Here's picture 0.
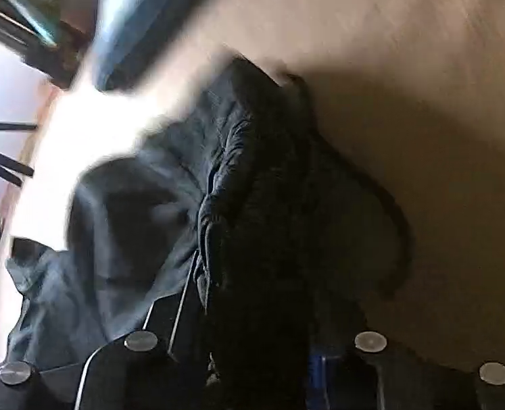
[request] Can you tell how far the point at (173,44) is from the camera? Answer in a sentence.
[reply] In this image, the depth of the point at (173,44) is roughly 29.3 centimeters.
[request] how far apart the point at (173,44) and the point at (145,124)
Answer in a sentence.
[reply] The real-world distance between the point at (173,44) and the point at (145,124) is approximately 6.4 centimeters.
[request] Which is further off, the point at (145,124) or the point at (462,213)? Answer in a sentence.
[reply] When the point at (145,124) and the point at (462,213) are compared by camera distance, the farther is the point at (145,124).
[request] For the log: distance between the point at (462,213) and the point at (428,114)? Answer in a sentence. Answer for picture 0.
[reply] The actual distance between the point at (462,213) and the point at (428,114) is close to 4.0 centimeters.
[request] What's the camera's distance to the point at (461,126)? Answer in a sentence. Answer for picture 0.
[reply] Measured from the camera, the point at (461,126) is 13.3 centimeters away.
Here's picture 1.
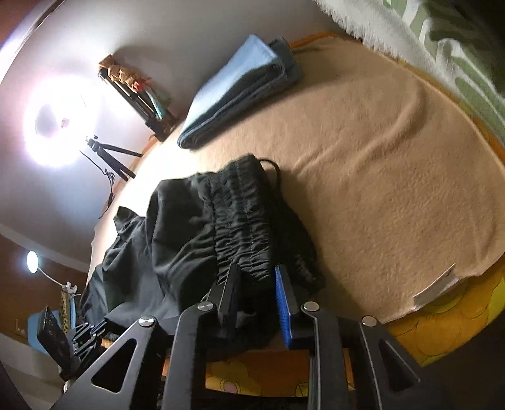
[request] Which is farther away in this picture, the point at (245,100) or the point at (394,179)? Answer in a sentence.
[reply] Between the point at (245,100) and the point at (394,179), the greater distance from the camera belongs to the point at (245,100).
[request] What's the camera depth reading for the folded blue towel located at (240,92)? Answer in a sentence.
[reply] The folded blue towel located at (240,92) appears at a camera distance of 25.3 centimeters.
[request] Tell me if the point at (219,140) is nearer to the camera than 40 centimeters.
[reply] Yep.
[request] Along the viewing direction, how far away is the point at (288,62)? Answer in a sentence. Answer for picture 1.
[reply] From where the picture was taken, the point at (288,62) is about 22.1 centimeters away.
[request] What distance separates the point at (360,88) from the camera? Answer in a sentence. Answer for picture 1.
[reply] The z-distance from the camera to the point at (360,88) is 16.4 centimeters.
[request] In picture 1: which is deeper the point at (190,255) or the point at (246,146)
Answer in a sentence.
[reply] Measured from the camera, the farther of the point at (190,255) and the point at (246,146) is the point at (246,146).
